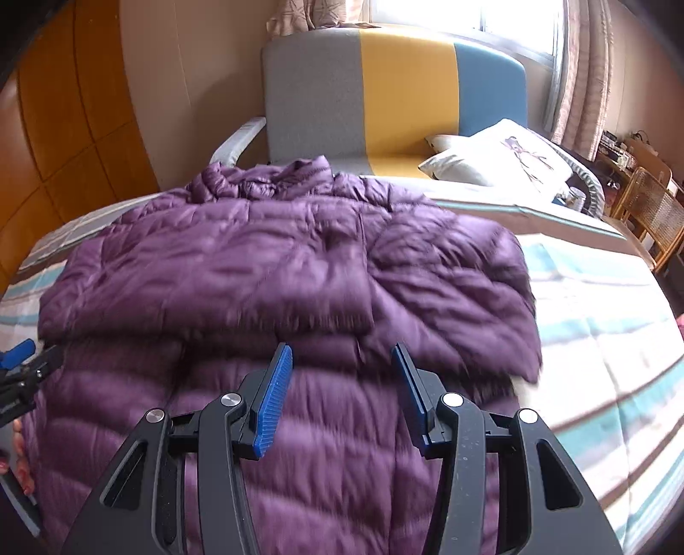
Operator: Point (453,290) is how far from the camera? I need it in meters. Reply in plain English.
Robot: Point (453,290) lies at roughly 0.173 m from the camera.
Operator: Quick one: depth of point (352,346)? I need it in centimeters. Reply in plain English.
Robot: From where the picture was taken, point (352,346) is about 15.5 cm away.
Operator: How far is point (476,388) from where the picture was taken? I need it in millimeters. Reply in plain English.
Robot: In this image, the depth of point (476,388) is roughly 137 mm.
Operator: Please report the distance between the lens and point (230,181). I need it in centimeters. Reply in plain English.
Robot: The distance from the camera to point (230,181) is 32.0 cm.
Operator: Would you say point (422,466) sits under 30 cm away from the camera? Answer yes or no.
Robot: yes
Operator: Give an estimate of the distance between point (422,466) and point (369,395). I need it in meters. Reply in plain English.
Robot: As the crow flies, point (422,466) to point (369,395) is 0.053 m.
